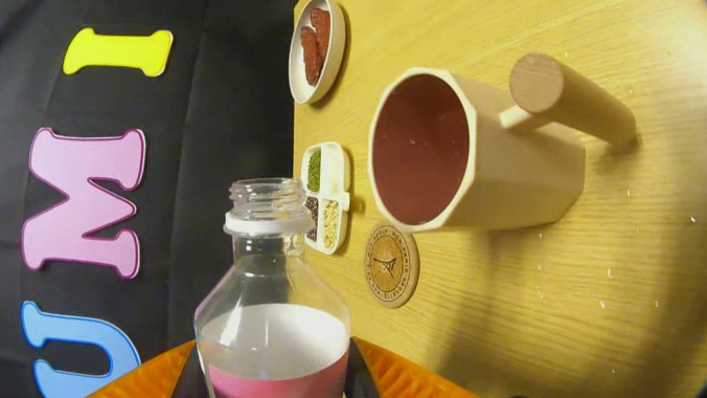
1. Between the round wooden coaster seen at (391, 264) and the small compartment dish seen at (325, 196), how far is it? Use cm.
17.3 centimeters.
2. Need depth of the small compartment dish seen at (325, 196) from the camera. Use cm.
46.7 centimeters.
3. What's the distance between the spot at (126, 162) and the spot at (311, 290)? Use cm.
67.3 centimeters.
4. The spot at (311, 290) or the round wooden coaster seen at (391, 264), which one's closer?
The spot at (311, 290).
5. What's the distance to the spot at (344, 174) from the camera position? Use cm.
43.9 centimeters.
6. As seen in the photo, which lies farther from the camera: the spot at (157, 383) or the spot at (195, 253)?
The spot at (195, 253).
